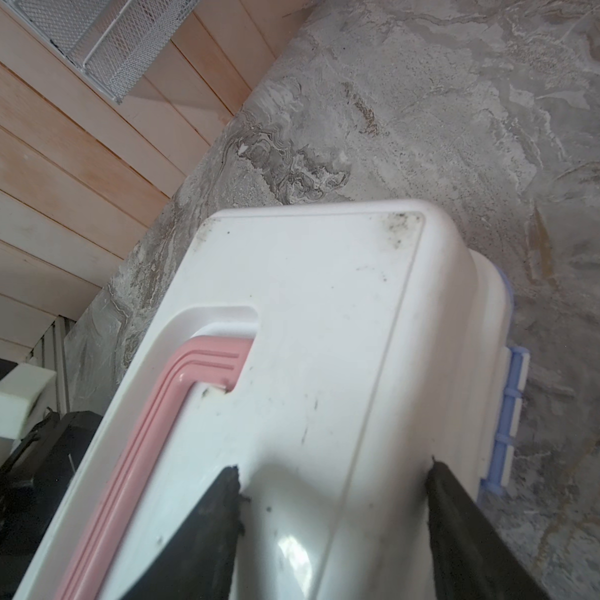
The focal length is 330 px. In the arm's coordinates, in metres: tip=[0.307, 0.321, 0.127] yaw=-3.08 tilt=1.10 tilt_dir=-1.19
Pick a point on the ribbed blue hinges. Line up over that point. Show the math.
Ribbed blue hinges: at (510, 411)
Going straight down, the gripper lands at: (322, 485)
Gap right in the picture: about 0.050 m
Gap up in the picture: about 0.021 m
Picture right, in the arm's axes = (cos(yaw), sin(yaw)) = (cos(-3.08), sin(-3.08)) = (-0.998, -0.062)
Picture up, in the arm's axes = (-sin(yaw), cos(yaw)) = (0.062, -0.998)
Move = gap right * picture right + gap up * picture up = 0.050 * (-0.998, -0.062) + 0.021 * (0.062, -0.998) = (-0.049, -0.024) m
New position = tip + move = (0.307, 0.321) + (-0.049, -0.024) = (0.258, 0.297) m
Distance to move = sqrt((-0.049)^2 + (-0.024)^2) = 0.055 m
Already lined up (within 0.02 m)? 0.055 >= 0.02, so no
